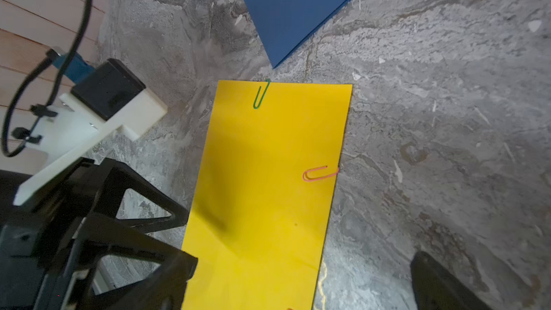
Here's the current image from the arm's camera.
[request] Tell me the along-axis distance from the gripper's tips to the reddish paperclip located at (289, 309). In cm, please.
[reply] 3.5
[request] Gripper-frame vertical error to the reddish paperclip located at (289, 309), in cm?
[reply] down 9.3
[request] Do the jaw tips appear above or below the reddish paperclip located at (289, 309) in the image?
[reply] above
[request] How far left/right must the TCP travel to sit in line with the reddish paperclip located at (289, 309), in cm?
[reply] left 0.9
